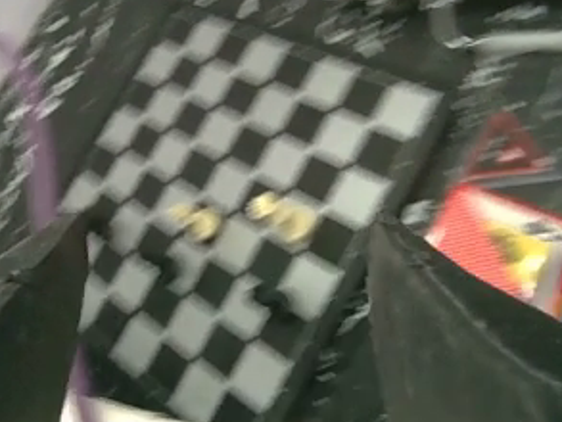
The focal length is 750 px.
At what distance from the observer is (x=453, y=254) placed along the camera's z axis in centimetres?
49.4

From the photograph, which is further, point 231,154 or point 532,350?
point 231,154

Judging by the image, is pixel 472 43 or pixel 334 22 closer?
pixel 472 43

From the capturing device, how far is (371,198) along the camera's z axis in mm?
537

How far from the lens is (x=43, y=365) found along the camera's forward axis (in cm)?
12.2

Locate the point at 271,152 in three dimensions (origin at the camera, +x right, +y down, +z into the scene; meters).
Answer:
(-0.008, -0.046, 0.590)

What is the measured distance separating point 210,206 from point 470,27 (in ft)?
0.796

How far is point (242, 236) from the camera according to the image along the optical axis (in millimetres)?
578

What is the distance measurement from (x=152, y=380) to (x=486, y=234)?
270mm

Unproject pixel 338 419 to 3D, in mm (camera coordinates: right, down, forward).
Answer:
(37, 137, 520)

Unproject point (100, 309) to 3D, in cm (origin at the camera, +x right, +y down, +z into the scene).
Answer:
(-15.0, 8.1, 62.6)

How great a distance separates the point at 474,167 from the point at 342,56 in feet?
0.460

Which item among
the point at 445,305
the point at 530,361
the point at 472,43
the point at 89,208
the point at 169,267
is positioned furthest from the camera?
the point at 89,208

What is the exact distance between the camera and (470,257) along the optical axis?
48.8 cm

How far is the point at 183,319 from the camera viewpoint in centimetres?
58.3

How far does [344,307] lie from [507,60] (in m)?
0.210

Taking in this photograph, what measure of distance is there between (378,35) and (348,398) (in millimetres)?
279

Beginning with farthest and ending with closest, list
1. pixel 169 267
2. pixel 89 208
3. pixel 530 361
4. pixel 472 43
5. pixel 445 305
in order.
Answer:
pixel 89 208 > pixel 169 267 > pixel 472 43 > pixel 445 305 > pixel 530 361

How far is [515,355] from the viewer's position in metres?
0.084

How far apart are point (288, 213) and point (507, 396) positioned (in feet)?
1.576

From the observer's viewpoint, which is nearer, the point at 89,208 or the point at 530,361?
the point at 530,361

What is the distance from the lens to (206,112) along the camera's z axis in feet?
2.092

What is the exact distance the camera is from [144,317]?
60.1cm
